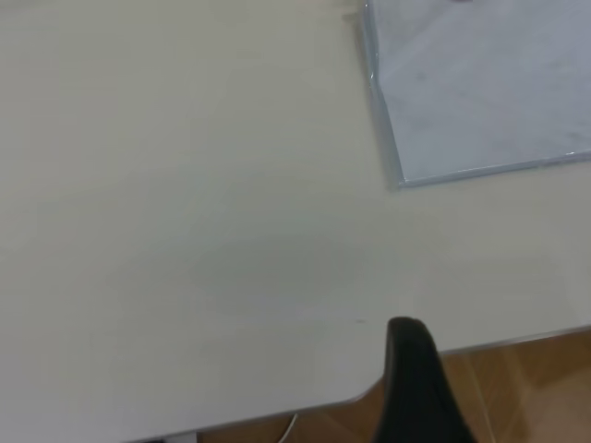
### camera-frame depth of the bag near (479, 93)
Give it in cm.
57.2 centimeters

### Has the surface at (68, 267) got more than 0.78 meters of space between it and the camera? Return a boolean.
false

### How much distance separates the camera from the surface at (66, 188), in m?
0.528 meters

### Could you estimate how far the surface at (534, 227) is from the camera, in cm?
51.6 centimeters

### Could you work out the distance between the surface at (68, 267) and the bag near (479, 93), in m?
0.424 meters

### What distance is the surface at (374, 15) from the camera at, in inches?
23.7 inches

